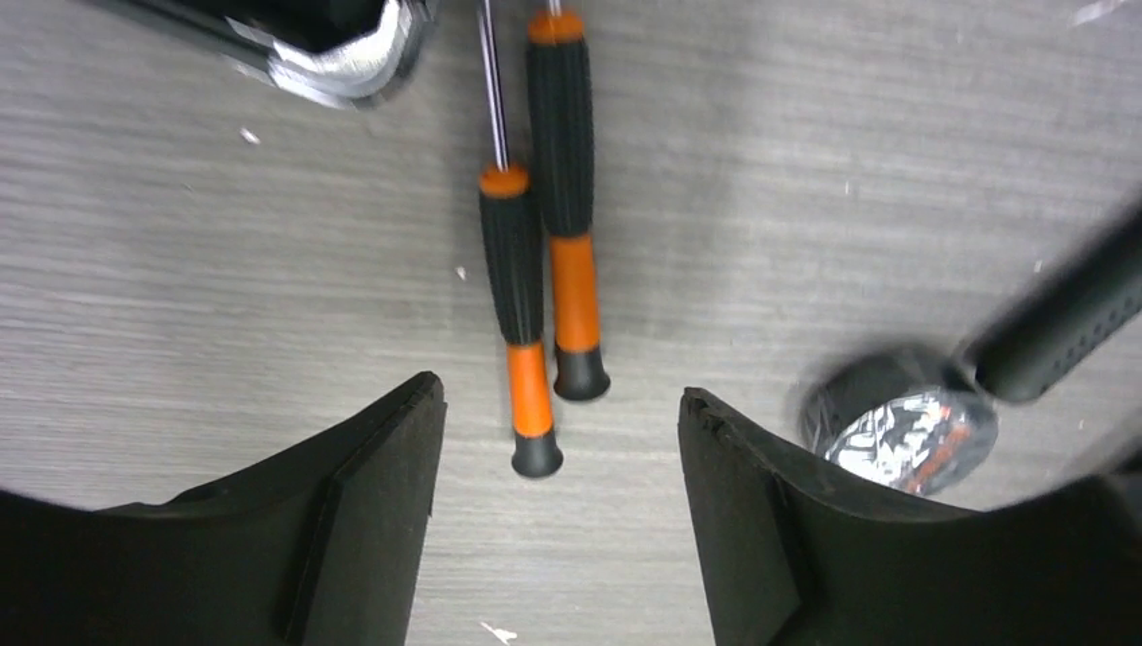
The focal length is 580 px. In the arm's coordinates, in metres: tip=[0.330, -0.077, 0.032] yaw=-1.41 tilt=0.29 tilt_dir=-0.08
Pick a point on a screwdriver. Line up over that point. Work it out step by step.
Screwdriver: at (509, 218)
Going straight down, the gripper lands at: (556, 375)
Error right in the picture ≈ -0.010 m
Error up in the picture ≈ 0.045 m
Picture right, in the arm's axes = (cos(yaw), sin(yaw)) = (cos(-1.41), sin(-1.41)) = (0.160, -0.987)
Picture up, in the arm's axes = (-sin(yaw), cos(yaw)) = (0.987, 0.160)
Move = error right · picture right + error up · picture up = -0.010 · (0.160, -0.987) + 0.045 · (0.987, 0.160) = (0.043, 0.017) m
Target = tip + move = (0.330, -0.077) + (0.043, 0.017) = (0.373, -0.060) m
Distance to move = √(0.043² + 0.017²) = 0.046 m
Lined up already (within 0.02 m)? 0.046 ≥ 0.02, so no
